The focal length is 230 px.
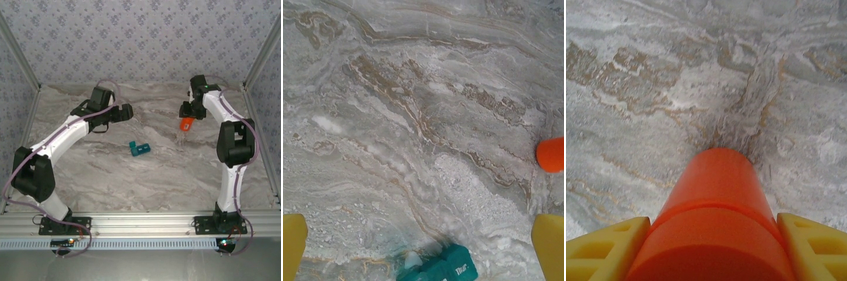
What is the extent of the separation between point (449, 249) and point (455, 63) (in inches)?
9.97

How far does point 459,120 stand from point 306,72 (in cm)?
20.1

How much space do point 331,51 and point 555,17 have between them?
45.8 cm

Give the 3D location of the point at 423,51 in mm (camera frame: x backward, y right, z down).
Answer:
(-322, 0, -125)

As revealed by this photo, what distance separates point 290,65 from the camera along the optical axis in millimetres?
245

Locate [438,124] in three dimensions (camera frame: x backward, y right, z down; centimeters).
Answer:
(-30.8, 2.0, -2.1)

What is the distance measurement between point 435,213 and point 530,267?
0.551 ft

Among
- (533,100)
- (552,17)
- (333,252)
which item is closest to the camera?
(333,252)

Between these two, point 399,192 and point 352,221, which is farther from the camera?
point 399,192

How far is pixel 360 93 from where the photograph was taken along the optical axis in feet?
0.89

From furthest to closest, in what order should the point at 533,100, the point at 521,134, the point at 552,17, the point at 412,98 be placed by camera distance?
the point at 552,17, the point at 533,100, the point at 521,134, the point at 412,98

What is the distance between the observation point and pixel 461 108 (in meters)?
0.33

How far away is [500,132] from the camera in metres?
0.35

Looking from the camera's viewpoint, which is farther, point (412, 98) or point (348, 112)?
point (412, 98)

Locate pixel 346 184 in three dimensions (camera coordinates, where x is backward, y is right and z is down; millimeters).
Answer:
(-245, -83, 48)

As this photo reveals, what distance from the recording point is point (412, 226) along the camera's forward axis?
0.873ft

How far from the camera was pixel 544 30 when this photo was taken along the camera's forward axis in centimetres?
45.1

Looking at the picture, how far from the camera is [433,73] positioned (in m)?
0.32

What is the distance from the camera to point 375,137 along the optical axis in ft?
0.88

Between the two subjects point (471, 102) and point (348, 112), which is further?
point (471, 102)

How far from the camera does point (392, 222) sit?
25.7 centimetres

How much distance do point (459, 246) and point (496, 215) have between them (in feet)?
0.27

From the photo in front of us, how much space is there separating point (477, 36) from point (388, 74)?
174 millimetres
